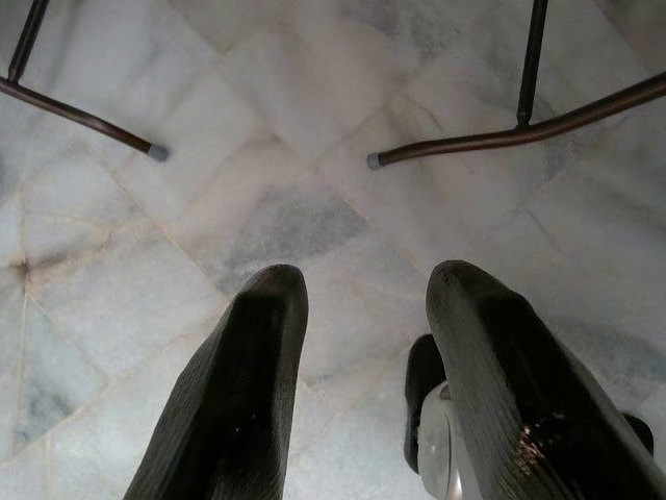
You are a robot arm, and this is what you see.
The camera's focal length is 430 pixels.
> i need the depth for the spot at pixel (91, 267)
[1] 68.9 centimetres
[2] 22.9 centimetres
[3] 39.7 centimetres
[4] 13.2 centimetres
[1]
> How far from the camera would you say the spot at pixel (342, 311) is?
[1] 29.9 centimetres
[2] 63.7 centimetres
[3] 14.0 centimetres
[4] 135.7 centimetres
[2]
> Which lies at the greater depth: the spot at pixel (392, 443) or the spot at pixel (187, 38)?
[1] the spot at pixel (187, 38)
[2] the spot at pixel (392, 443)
[1]
